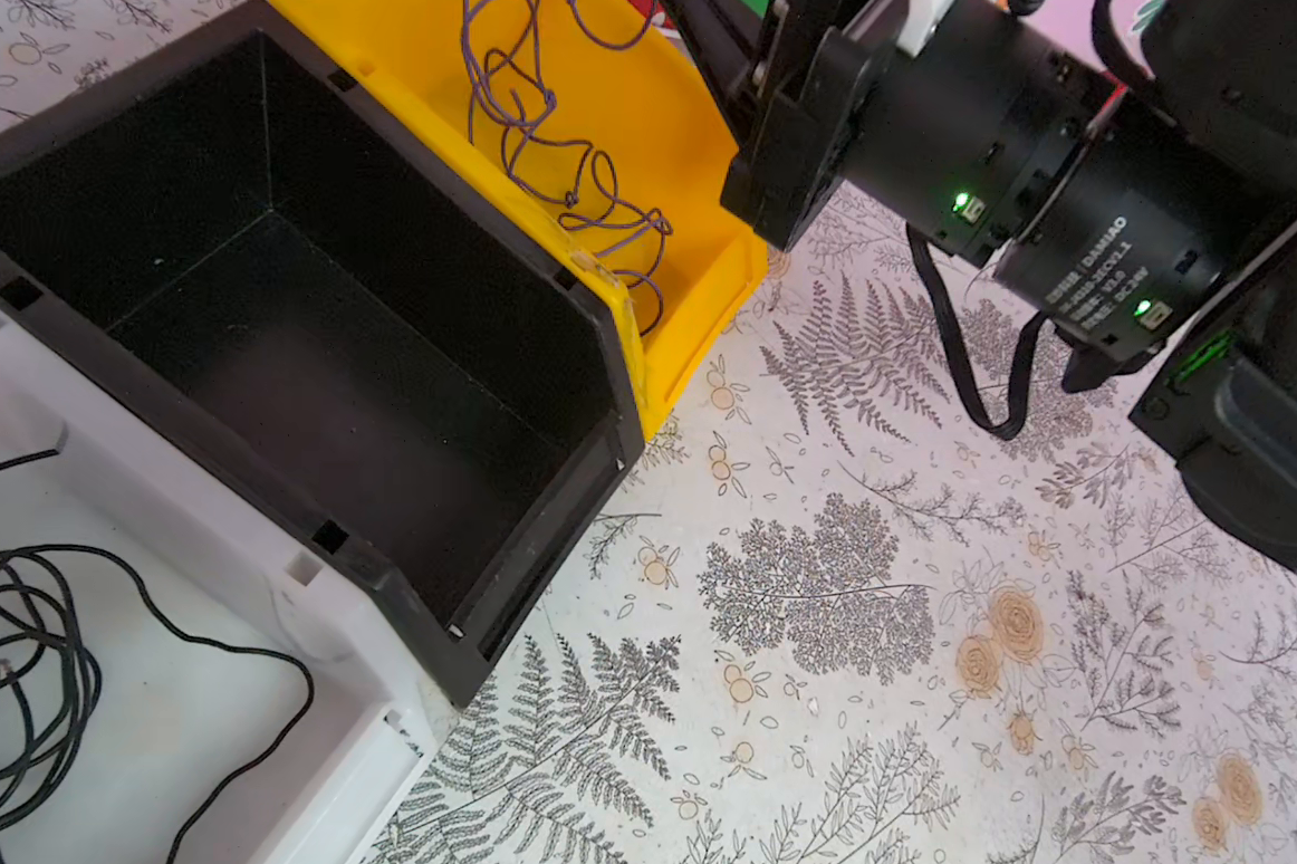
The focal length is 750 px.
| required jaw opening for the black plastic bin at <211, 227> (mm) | 117 |
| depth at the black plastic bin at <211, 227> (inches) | 10.7 |
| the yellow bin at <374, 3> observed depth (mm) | 265 |
